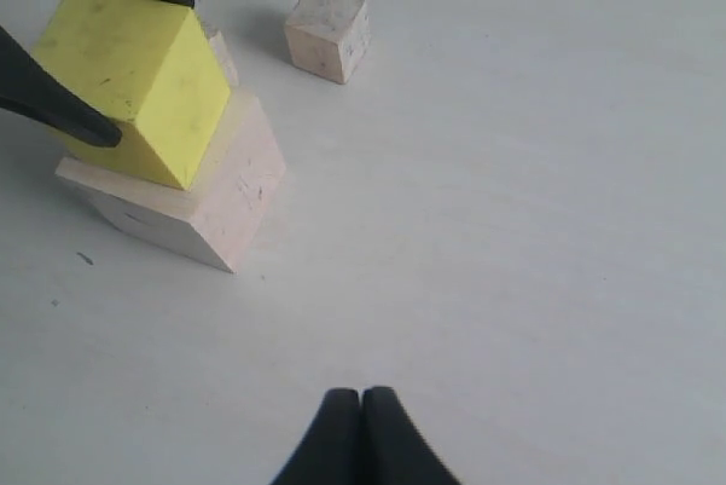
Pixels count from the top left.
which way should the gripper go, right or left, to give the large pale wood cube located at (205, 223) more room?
right
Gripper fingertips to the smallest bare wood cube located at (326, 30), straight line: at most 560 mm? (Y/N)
Y
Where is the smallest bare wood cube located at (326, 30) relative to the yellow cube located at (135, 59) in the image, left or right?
right
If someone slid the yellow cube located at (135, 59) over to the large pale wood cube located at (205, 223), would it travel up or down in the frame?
down
